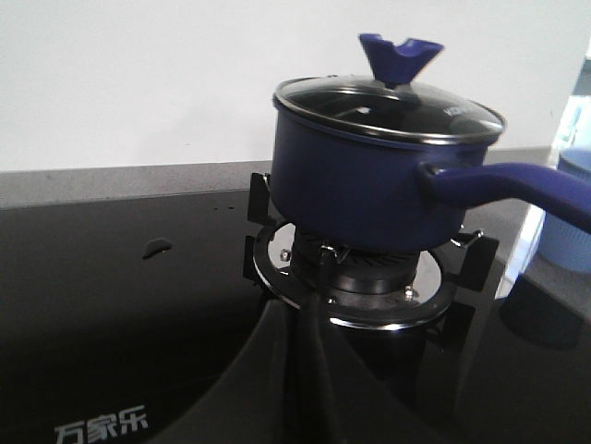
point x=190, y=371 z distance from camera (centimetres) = 28.3
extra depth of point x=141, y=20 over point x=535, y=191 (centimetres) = 26.5
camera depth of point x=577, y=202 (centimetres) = 19.7
